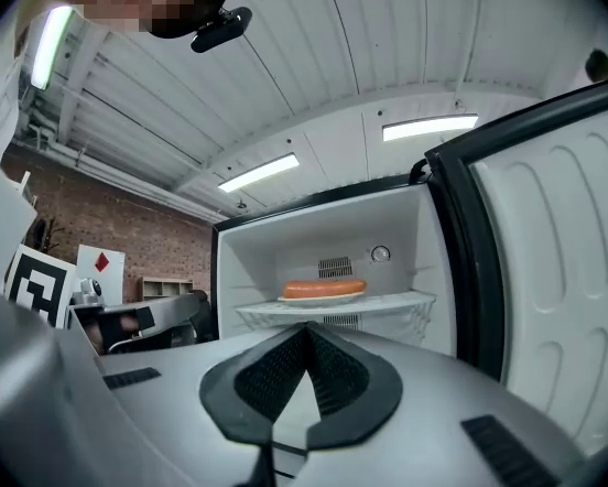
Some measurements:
In terms of distance from the camera, by what margin does the surface at 242,174 exceed the surface at 408,285? Reply in plain English.
It's 1.62 metres deeper.

In terms of distance from the camera, by what margin does the surface at 354,157 exceed the surface at 406,214? Reply in plain English.
It's 2.02 metres deeper.

In terms of distance from the camera, by what margin does the surface at 400,159 exceed the surface at 297,141? Reply in plain English.
It's 0.38 metres deeper.

Checking: how far is the surface at 354,157 from the surface at 408,285? Reply in plain English.
About 2.44 metres apart.

How far is the surface at 355,137 from where the picture was taken? Reply in plain English.
It's roughly 1.89 metres from the lens.

